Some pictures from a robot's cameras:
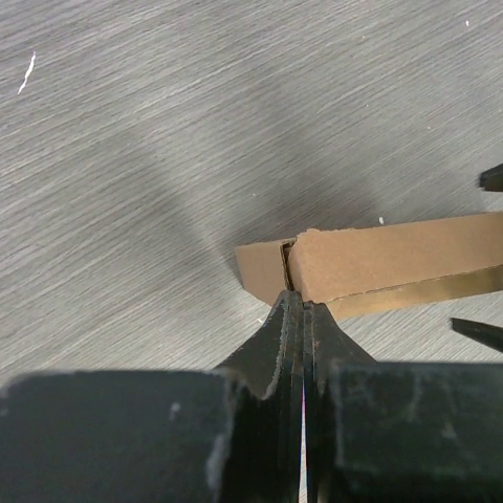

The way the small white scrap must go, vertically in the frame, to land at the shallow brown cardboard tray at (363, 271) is down.
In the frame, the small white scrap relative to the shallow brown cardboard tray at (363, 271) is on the left.
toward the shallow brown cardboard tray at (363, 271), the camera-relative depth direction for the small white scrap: closer
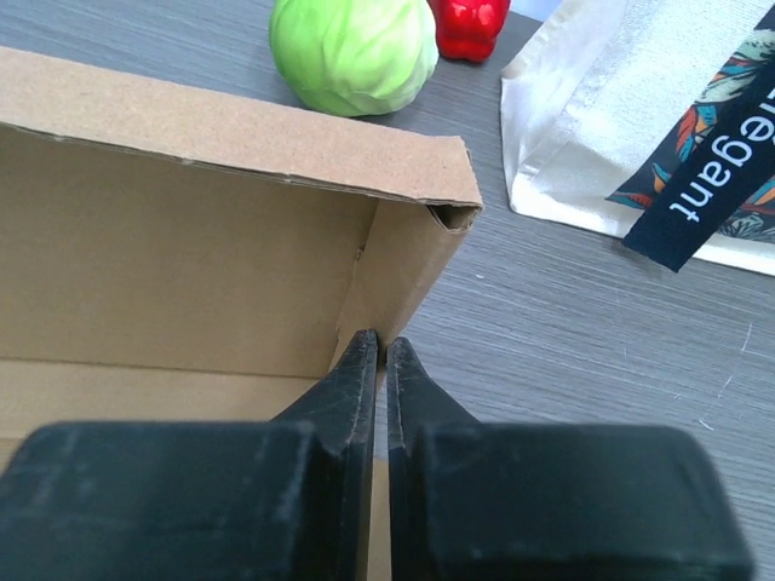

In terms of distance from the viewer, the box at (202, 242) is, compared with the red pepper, closer.
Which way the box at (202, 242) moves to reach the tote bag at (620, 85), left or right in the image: right.
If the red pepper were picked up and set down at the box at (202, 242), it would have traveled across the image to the left.
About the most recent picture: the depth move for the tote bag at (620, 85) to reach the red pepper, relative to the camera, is farther
